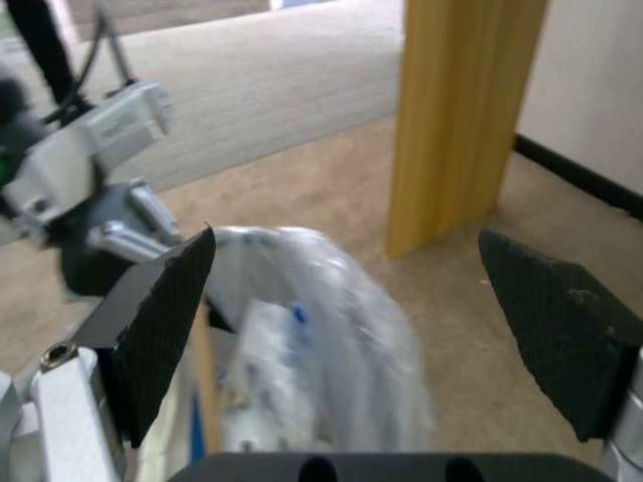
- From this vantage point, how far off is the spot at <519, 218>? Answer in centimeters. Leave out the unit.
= 87.6
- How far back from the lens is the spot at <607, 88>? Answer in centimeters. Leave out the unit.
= 89.6
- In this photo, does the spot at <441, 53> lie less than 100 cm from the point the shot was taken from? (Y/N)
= Y
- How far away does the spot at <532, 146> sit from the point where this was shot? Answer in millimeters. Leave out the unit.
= 1105
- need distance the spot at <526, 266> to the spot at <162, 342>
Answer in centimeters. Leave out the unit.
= 10.7
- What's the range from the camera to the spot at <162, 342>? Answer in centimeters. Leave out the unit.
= 8.8
